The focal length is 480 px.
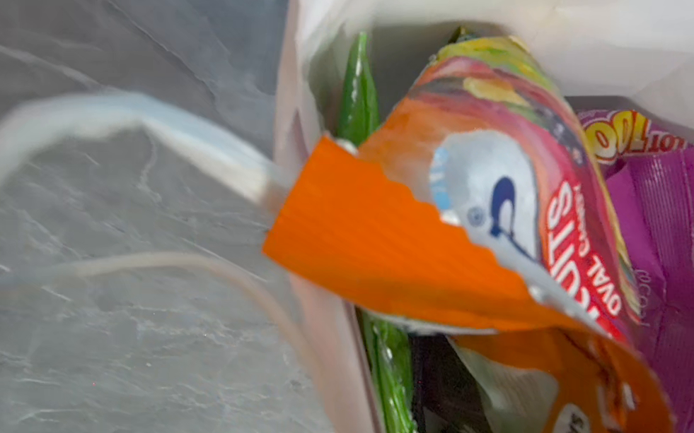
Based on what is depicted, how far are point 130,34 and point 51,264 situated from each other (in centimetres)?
16.0

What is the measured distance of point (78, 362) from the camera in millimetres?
326

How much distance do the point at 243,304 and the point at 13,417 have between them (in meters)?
0.153

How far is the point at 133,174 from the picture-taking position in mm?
345

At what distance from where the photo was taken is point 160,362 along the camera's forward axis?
328 millimetres

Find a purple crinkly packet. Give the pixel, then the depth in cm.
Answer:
(680,280), 17.6 cm

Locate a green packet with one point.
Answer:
[393, 383]

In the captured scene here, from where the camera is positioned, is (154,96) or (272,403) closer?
(272,403)

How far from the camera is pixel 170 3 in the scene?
36.4cm

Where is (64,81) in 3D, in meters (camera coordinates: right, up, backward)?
(-0.195, 0.088, -0.351)

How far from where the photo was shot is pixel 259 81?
35.9 centimetres

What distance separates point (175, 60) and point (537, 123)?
32.0 cm

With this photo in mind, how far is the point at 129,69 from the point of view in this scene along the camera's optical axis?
1.165ft

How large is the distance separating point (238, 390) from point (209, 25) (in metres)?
0.246

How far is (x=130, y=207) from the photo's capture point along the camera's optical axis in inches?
13.45

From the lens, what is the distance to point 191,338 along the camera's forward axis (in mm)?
331

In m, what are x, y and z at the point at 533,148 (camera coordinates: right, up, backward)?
(0.038, 0.013, -0.094)

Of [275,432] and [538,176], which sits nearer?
[538,176]

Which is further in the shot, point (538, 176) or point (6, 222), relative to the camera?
point (6, 222)
